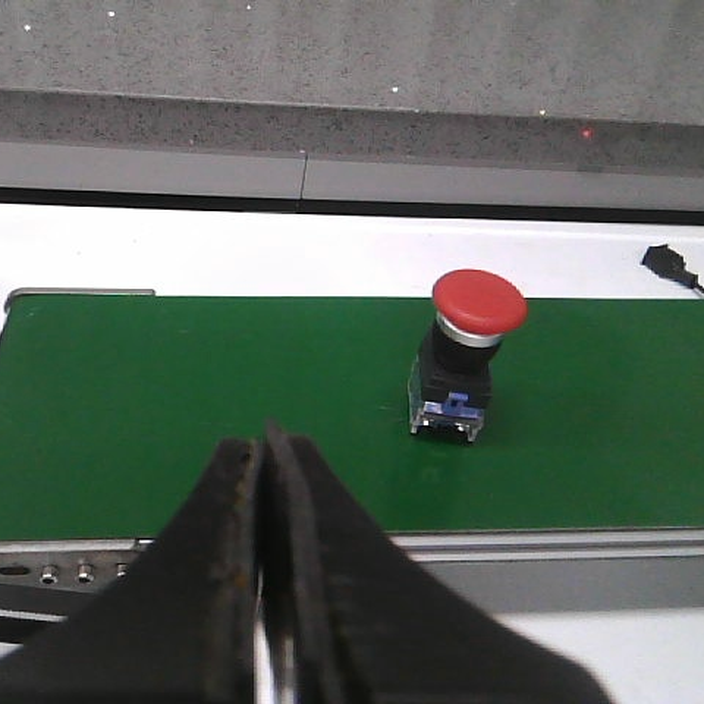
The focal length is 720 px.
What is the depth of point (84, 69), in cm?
53.4
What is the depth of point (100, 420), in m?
0.33
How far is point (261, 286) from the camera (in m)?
0.52
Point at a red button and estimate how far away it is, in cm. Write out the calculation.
Position in the image: (474, 299)
Edge pixels: (434, 302), (525, 302)
Size in pixels = 525 - 434 = 91 px
Real size: about 3.7 cm
Depth = focal length * real size / size in pixels = 720 * 3.7 / 91 = 29.3 cm
